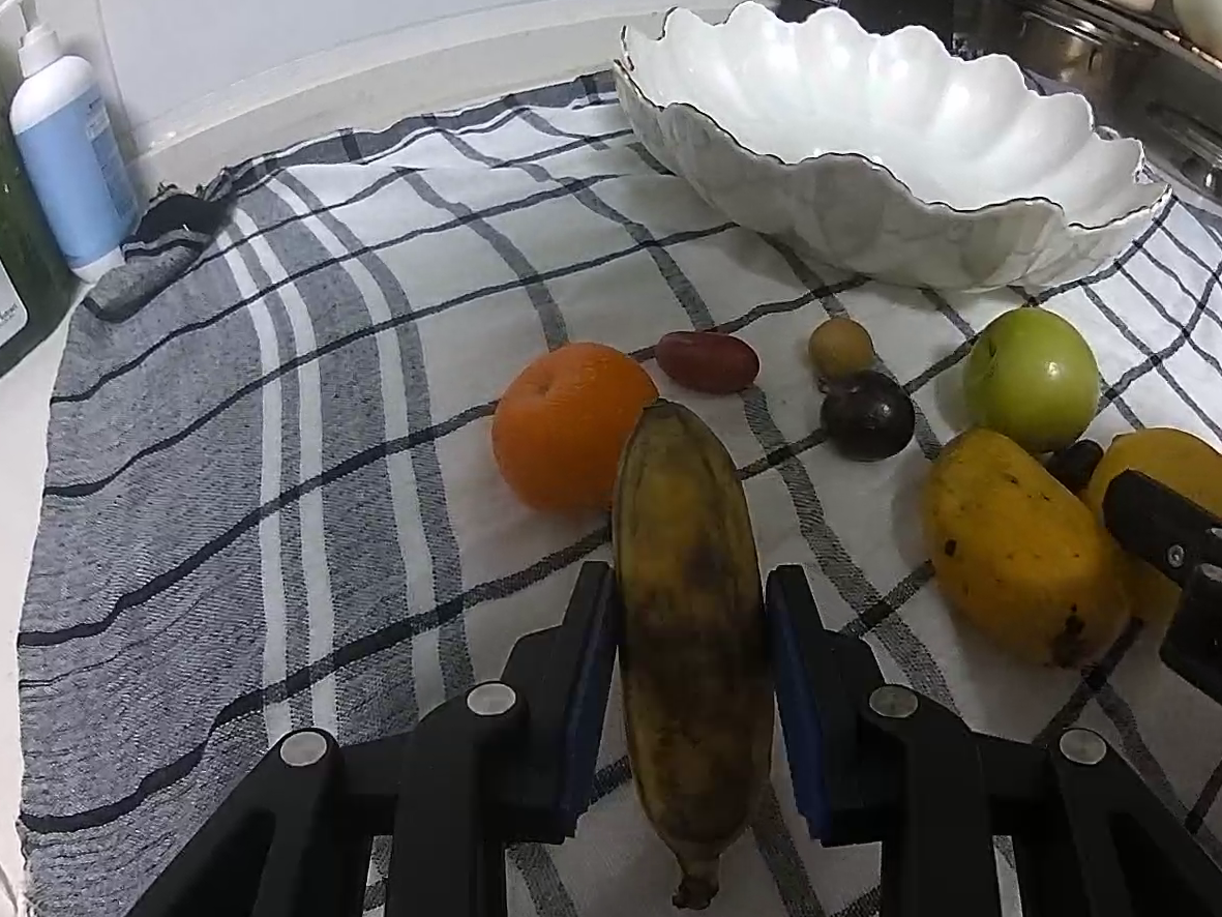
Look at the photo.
Using top-left origin pixel coordinates, which of the brown-spotted banana or the dark plum has the maximum vertical coordinate?
Answer: The brown-spotted banana
Would swinging the camera right bring the dark plum closer to the middle of the image?
Answer: Yes
If the picture loses rows of pixels from its bottom, does the brown-spotted banana outlast the red fruit at (706,360)?
Answer: No
